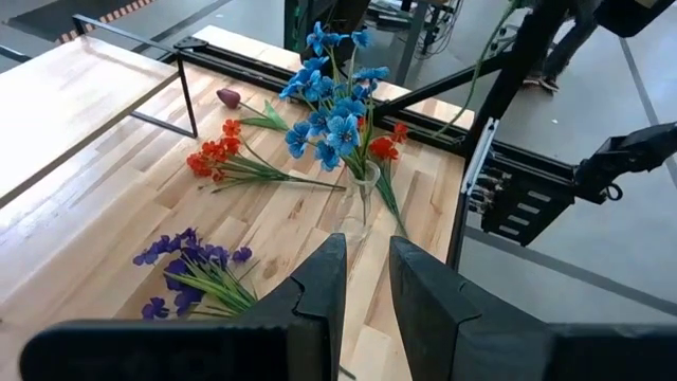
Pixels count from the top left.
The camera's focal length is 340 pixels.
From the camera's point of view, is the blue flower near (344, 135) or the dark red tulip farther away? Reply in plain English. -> Depth comparison of the dark red tulip and the blue flower near (344, 135): the farther is the dark red tulip.
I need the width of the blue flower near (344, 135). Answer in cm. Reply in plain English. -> Measured across, the blue flower near (344, 135) comes to 2.9 cm.
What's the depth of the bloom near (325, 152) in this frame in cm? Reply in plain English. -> The camera sees the bloom near (325, 152) at a depth of 32.8 cm.
